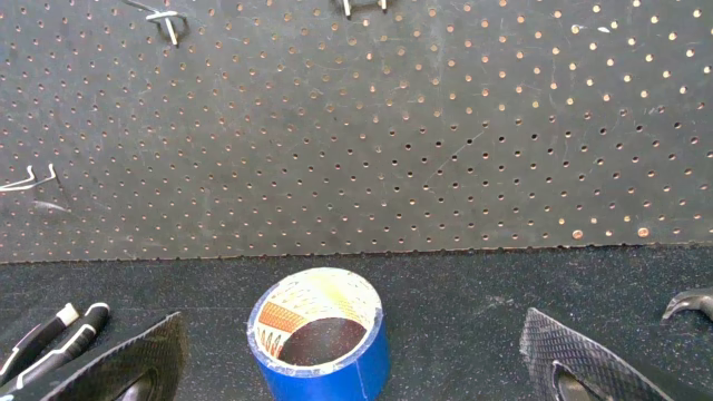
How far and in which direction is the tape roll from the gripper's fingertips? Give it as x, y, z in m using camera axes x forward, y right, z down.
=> [0.189, -0.025, 0.042]
